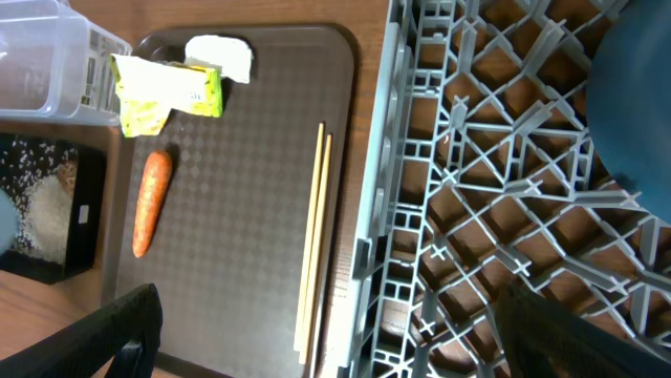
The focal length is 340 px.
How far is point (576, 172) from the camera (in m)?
0.282
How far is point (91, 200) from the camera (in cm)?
44.3
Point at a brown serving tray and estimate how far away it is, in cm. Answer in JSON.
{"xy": [222, 261], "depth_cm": 39.3}
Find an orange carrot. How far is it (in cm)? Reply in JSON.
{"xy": [157, 173], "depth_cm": 39.6}
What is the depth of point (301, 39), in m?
0.372
